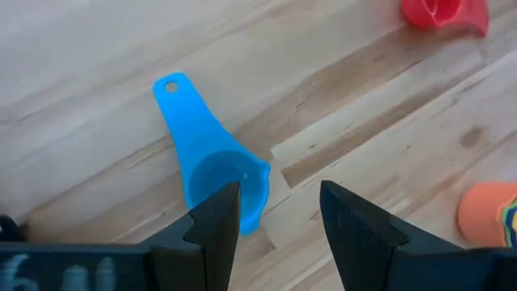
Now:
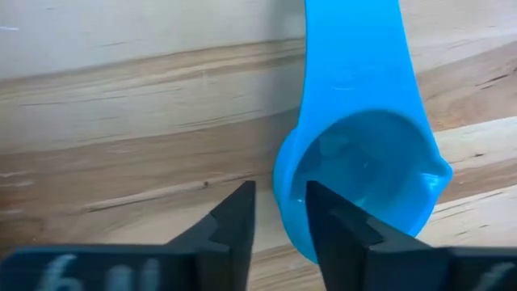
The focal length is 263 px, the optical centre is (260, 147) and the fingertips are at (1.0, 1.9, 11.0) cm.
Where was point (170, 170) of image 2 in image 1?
[142, 212]
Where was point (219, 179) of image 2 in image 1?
[167, 208]
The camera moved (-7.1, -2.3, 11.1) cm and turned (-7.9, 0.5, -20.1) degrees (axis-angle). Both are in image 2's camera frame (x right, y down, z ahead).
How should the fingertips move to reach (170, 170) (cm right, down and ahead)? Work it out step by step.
Match in image 1: (142, 212)
Lens distortion: small
With the camera's turn undone = (142, 212) rotated by (7.9, -0.5, 20.1) degrees = (132, 131)
Disparity in y = 131 - 170 = -39 px
Pixels from centre = 131 - 147 = -16 px
Depth = (focal length * move down - pixels from centre * move ahead) / disparity = (263 * (-2.3) - (-16) * 11.1) / (-39) = (-604.9 - (-177.6)) / (-39) = -427.3 / (-39) = 11.0 cm
Right of the camera = (x - centre x) * depth / focal length = (170 - 260) * 11.0 / 263 = -3.8 cm
Down from the camera = (y - centre y) * depth / focal length = (170 - 147) * 11.0 / 263 = 1.0 cm
Offset = (right, down, depth) - fingertips = (-3.8, 1.0, 11.0) - (1.0, 1.9, 11.0) = (-4.8, -0.9, 0.0) cm
Is that point where the fingertips would close? maybe
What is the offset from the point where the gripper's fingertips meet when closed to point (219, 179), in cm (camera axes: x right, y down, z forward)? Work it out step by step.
Match in image 1: (167, 208)
Lens distortion: small
With the camera's turn undone = (167, 208) rotated by (7.9, -0.5, 20.1) degrees = (157, 136)
Disparity in x = 157 - 219 = -62 px
Pixels from centre = 157 - 260 = -103 px
Depth = (focal length * move right - pixels from centre * move ahead) / disparity = (263 * (-7.1) - (-103) * 11.1) / (-62) = (-1867.3 - (-1143.3)) / (-62) = -724 / (-62) = 11.7 cm
Right of the camera = (x - centre x) * depth / focal length = (219 - 260) * 11.7 / 263 = -1.8 cm
Down from the camera = (y - centre y) * depth / focal length = (179 - 147) * 11.7 / 263 = 1.4 cm
Offset = (right, down, depth) - fingertips = (-1.8, 1.4, 11.7) - (1.0, 1.9, 11.0) = (-2.8, -0.5, 0.7) cm
Is that point where the fingertips would close? maybe
